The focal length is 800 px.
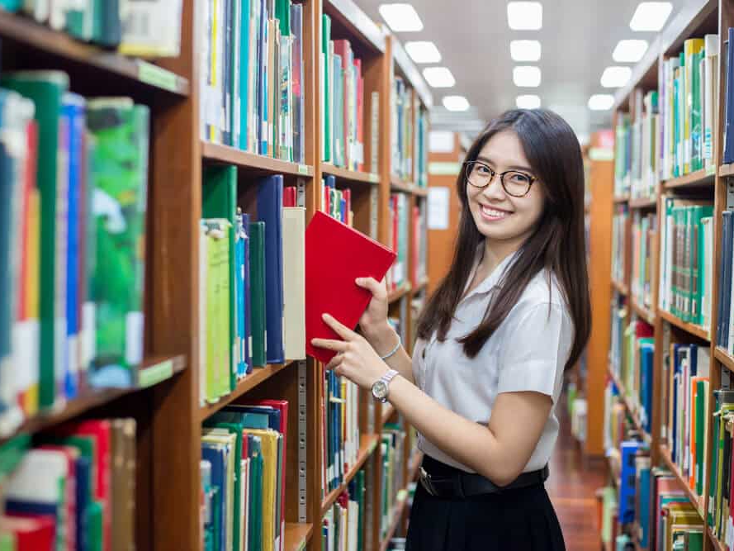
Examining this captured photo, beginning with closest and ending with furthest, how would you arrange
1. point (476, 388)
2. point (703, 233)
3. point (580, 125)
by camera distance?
point (476, 388), point (703, 233), point (580, 125)

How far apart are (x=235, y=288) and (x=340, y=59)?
1.12m

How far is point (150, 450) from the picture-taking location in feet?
3.85

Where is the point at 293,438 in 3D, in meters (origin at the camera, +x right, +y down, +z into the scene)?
(-0.18, 0.39, 1.90)

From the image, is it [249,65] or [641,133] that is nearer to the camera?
[249,65]

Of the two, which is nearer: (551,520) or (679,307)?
(551,520)

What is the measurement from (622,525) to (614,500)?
1.15 feet

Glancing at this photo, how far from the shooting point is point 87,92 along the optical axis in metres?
1.10

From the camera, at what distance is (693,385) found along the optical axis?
225cm

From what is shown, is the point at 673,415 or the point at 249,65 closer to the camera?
the point at 249,65

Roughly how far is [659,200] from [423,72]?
4331 millimetres

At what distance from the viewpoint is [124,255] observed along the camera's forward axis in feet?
3.09

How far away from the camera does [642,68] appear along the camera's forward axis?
10.8 feet

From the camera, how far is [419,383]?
1.85 m

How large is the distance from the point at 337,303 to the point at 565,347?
0.48m

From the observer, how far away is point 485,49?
5.94m

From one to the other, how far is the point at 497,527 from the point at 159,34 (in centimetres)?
124

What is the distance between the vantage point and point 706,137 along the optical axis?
2205mm

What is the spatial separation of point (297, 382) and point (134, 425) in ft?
2.50

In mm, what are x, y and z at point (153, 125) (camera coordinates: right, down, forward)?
(-312, -219, 1162)

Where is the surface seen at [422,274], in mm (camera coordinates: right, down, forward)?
(301, -5, 4349)

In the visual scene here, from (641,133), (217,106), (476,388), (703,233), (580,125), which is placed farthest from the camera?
(580,125)

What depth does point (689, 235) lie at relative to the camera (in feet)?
7.71
